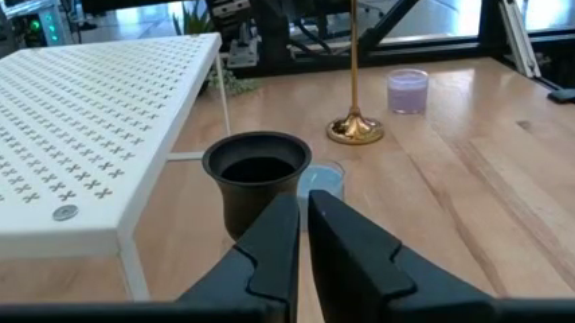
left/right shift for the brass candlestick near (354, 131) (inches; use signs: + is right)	4
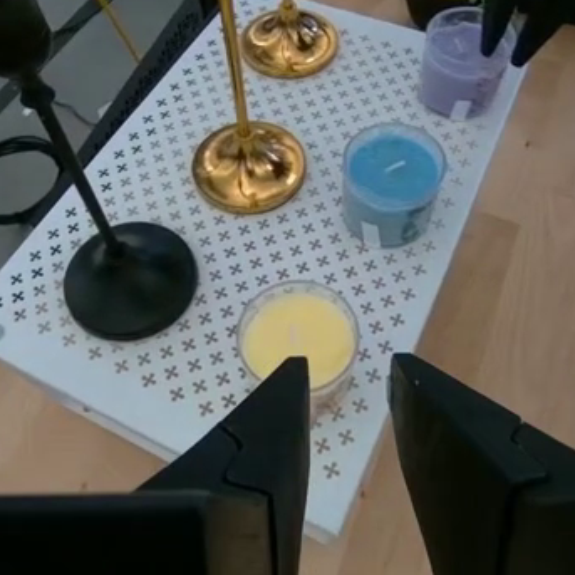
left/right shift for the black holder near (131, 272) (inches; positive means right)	-4
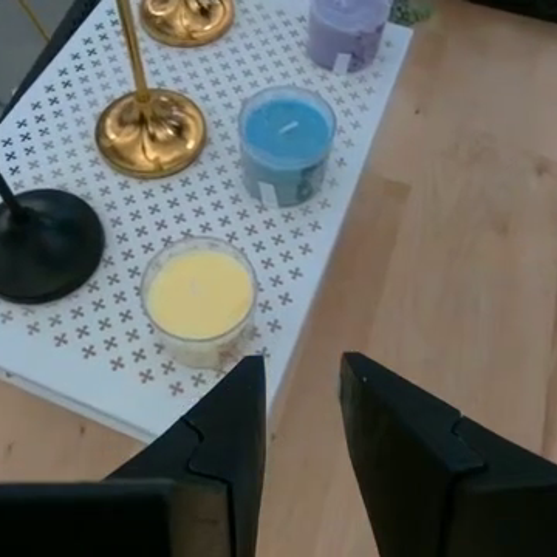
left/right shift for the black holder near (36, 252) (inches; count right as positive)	-5
